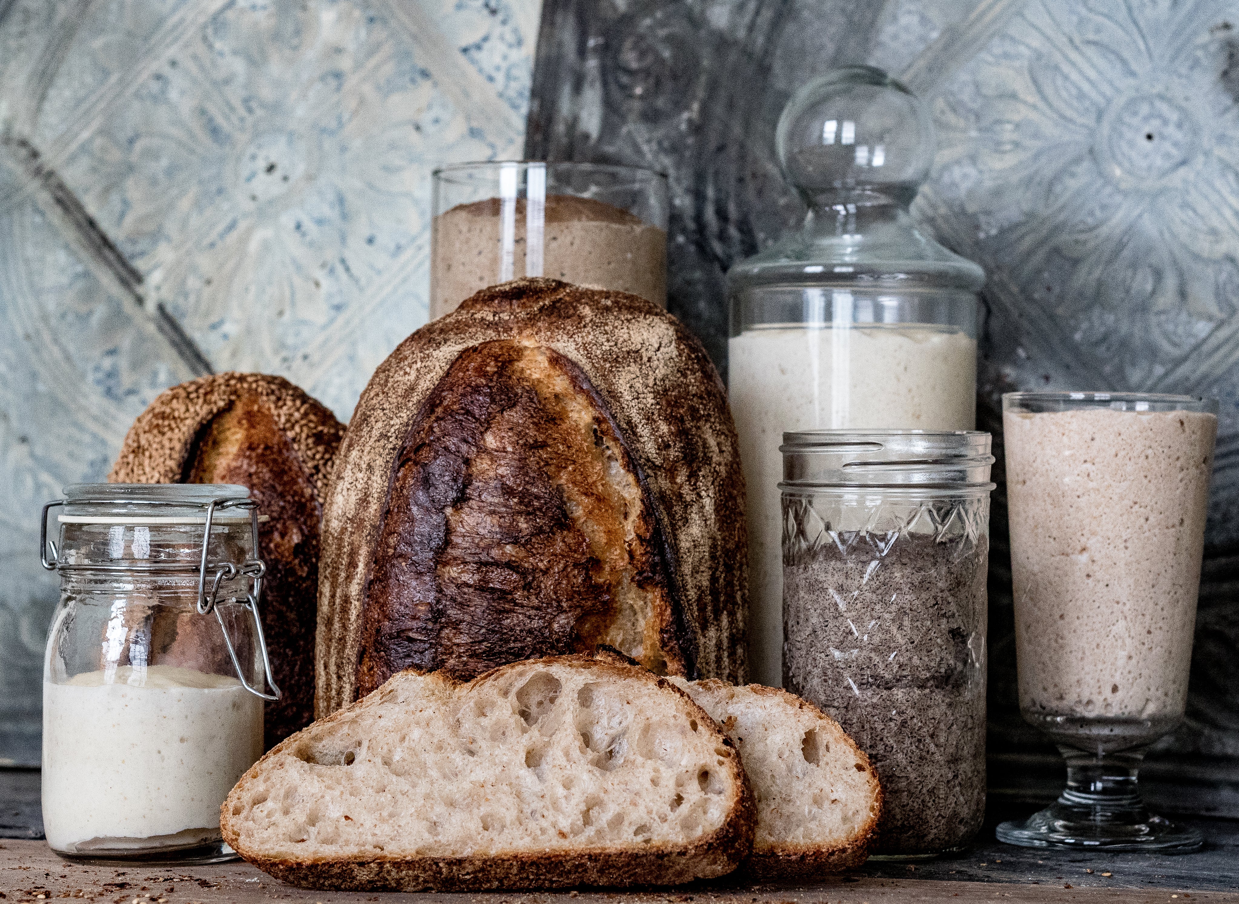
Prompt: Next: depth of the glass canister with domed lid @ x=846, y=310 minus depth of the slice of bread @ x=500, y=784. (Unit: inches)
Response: 4.6 inches

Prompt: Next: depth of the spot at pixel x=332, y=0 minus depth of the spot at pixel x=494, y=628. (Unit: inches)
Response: 9.4 inches

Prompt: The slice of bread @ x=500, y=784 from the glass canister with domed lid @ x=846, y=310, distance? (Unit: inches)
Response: 8.7 inches

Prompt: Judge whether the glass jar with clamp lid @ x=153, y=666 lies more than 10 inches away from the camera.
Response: Yes

